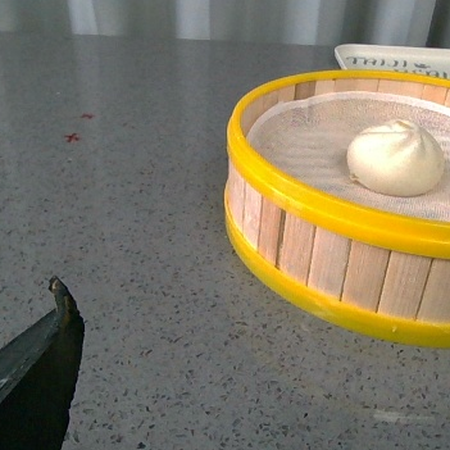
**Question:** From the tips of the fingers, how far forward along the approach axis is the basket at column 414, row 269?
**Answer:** That'd be 0.100 m.

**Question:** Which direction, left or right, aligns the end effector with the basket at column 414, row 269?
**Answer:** I'd say right.

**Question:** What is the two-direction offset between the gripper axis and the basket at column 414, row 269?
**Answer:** It's 0.064 m right and 0.062 m down in the gripper's frame.

